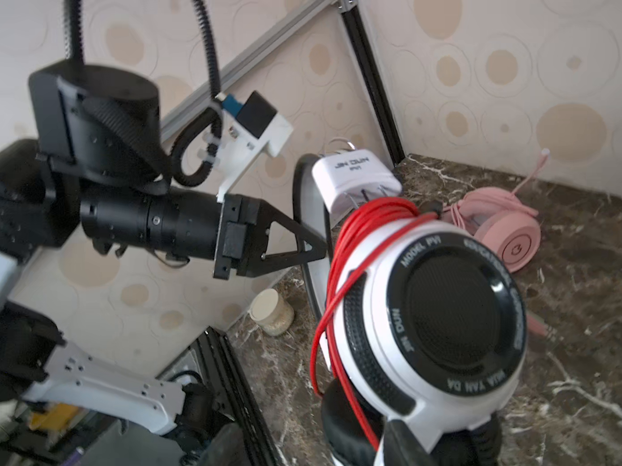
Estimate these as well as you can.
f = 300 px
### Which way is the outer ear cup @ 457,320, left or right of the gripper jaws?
right

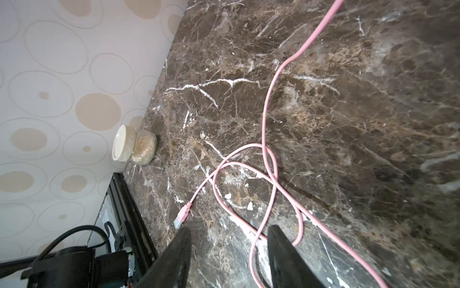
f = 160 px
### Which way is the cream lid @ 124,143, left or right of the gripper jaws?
left

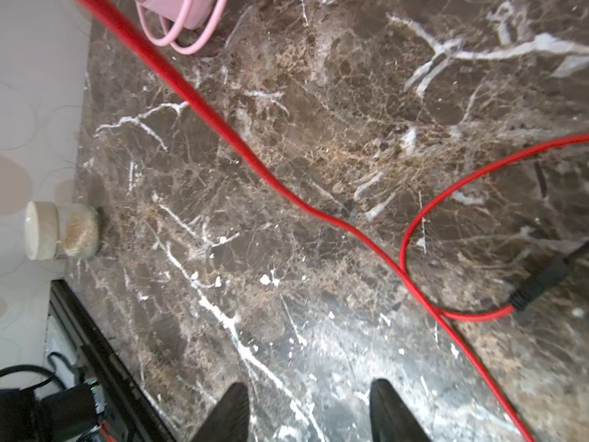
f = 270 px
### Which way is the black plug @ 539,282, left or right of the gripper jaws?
right

